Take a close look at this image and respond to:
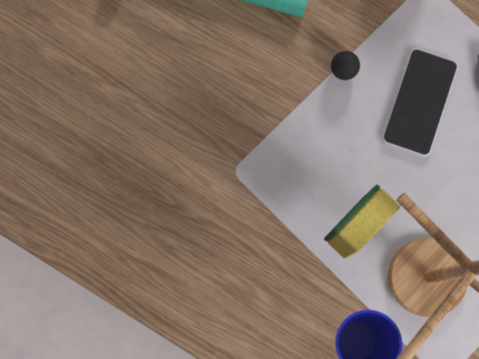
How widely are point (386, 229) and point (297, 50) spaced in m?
0.28

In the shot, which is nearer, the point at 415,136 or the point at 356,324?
the point at 356,324

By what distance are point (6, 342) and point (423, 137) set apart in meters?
1.26

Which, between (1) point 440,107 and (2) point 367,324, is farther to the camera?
(1) point 440,107

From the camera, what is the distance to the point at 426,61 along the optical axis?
1.08m

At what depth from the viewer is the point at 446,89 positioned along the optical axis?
107.3 centimetres

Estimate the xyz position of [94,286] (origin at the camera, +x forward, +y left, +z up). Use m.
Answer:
(1.039, 0.191, -0.142)

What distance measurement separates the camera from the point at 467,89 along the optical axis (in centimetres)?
108.2

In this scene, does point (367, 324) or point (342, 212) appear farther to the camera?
point (342, 212)

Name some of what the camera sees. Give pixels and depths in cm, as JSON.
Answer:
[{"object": "cup", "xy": [368, 336], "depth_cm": 86.1}, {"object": "phone", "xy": [420, 102], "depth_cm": 107.0}]

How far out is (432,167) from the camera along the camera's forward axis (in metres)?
1.06

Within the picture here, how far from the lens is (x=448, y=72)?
107.7 cm

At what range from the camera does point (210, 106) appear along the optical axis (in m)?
1.08

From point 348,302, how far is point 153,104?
0.38 meters

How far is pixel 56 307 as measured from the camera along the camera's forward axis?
1.93m

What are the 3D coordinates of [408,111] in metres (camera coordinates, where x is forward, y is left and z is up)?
(1.068, -0.229, 0.093)

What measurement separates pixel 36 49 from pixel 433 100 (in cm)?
55.3

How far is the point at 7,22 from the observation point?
1101 mm
